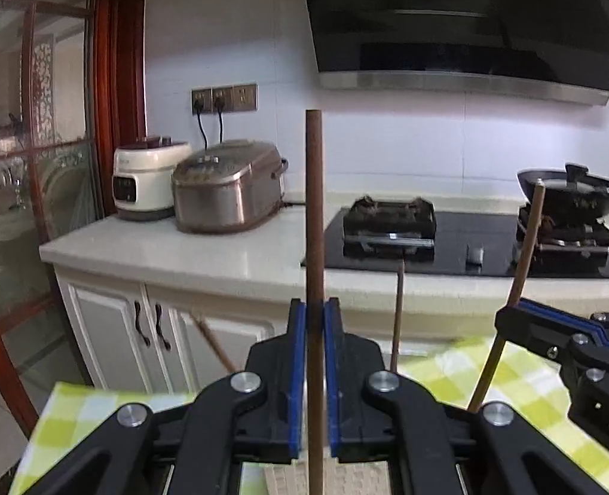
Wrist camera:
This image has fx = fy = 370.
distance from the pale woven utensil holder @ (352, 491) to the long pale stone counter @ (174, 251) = 0.684 metres.
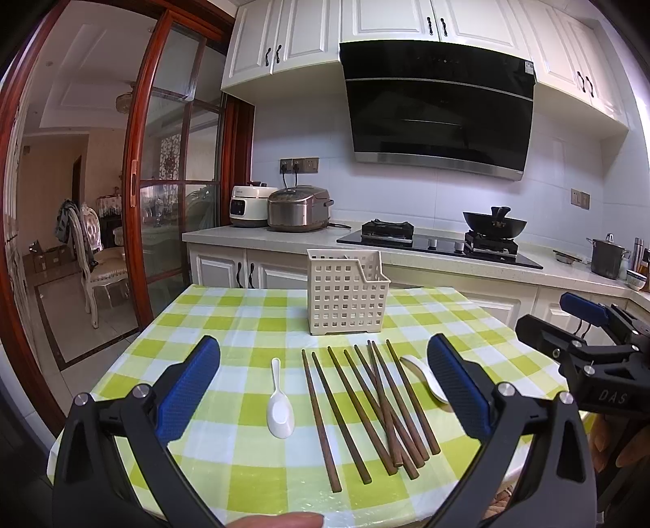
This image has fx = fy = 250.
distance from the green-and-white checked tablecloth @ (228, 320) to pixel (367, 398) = 0.324 metres.
